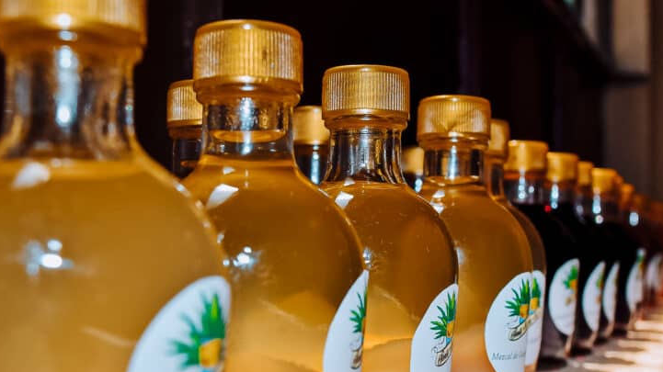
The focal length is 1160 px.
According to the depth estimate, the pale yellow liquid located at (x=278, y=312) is 32 cm from the camera.
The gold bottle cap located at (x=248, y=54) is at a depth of 31 cm.
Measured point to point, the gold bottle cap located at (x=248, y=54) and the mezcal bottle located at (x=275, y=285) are 6 cm apart.
